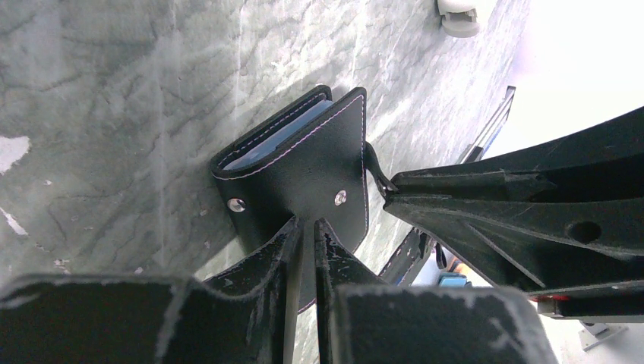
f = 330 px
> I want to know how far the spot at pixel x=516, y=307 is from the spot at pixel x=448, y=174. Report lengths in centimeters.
12.8
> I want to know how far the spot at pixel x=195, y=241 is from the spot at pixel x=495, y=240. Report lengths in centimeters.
12.9
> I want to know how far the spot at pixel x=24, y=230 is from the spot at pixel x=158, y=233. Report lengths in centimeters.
3.6
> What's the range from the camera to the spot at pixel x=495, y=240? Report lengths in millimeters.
147
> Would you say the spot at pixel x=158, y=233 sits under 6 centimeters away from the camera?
no
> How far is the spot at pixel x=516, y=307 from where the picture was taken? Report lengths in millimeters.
33
